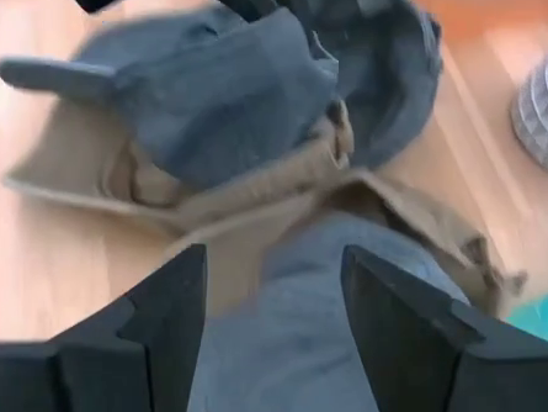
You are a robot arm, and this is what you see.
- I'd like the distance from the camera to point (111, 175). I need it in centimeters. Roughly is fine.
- 34 cm
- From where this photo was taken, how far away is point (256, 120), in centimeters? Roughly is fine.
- 24 cm
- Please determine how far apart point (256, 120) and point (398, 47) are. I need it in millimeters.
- 180 mm
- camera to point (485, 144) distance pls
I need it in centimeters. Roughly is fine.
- 40 cm
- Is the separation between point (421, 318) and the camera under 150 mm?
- yes
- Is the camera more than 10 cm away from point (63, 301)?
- yes
